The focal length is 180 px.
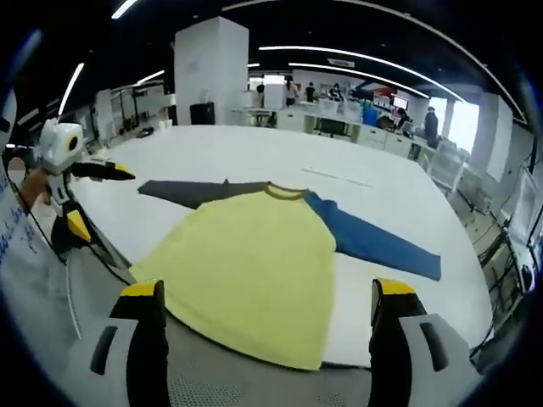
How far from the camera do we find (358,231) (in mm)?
391

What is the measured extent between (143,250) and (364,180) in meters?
0.737

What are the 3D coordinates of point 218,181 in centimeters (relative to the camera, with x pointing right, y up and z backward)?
(-16.2, 7.6, -57.0)

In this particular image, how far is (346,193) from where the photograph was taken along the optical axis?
0.530m

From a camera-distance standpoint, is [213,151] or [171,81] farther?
[171,81]

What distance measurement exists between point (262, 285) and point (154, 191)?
1.550 ft

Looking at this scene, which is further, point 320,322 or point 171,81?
point 171,81

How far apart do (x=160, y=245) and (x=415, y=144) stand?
2.807 metres

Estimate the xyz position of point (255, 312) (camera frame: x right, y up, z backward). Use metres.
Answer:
(-0.019, -0.166, -0.240)

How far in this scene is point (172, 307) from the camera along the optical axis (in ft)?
0.745

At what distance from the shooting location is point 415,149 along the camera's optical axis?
2.111 meters

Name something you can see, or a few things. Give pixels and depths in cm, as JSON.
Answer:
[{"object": "grey sleeve", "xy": [192, 191], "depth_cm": 51.6}, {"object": "white bench", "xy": [255, 153], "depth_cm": 78.9}, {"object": "yellow shirt", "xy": [249, 263], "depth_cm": 31.8}, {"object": "blue sleeve", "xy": [373, 242], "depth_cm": 35.9}]

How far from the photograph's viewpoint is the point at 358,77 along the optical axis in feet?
14.623

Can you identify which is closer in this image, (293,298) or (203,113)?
(293,298)

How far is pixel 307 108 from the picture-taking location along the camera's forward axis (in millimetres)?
2562

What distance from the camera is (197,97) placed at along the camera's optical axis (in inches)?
98.44

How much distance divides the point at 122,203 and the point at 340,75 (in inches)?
268.76

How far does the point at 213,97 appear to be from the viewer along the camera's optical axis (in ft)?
8.035
